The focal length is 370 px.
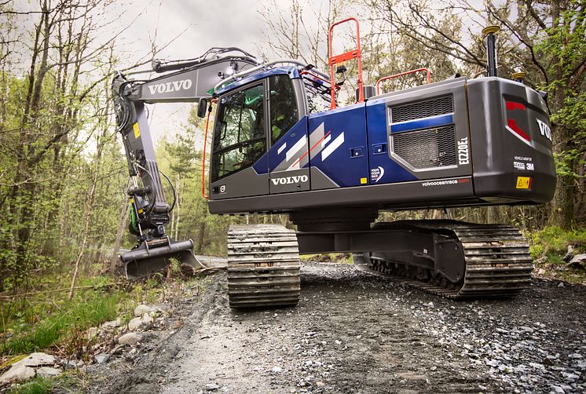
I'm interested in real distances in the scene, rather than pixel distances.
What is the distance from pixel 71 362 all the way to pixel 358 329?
239cm

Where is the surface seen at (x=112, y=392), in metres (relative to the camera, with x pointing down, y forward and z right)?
(1.13, 2.13, -1.04)

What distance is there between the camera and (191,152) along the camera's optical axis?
81.6 feet

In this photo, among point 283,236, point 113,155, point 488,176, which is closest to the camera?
point 488,176

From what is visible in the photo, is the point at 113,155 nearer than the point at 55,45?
No

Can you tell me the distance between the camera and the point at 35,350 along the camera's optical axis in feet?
12.5

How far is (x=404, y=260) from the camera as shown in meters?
5.23

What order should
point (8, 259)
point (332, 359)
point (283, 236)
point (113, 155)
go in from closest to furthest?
point (332, 359) < point (283, 236) < point (8, 259) < point (113, 155)

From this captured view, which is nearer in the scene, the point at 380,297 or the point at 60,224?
the point at 380,297

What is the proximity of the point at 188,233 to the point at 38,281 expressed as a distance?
21064 millimetres

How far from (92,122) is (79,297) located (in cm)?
358

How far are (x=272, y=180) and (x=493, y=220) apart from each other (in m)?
8.05

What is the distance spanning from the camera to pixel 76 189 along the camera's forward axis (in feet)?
30.8

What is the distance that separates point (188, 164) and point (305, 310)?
23125mm

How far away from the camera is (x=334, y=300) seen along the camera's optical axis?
4.28 metres

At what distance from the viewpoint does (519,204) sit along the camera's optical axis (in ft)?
13.7

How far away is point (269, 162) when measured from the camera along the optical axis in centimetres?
464

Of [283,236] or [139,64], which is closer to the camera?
[283,236]

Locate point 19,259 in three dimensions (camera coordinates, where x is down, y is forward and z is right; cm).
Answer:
(129, 762, -565)

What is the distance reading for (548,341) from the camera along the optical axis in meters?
2.71

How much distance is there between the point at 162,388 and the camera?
6.91 feet

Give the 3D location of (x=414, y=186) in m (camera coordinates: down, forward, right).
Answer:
(-0.11, 3.81, 1.25)

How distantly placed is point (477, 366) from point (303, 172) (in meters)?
2.70
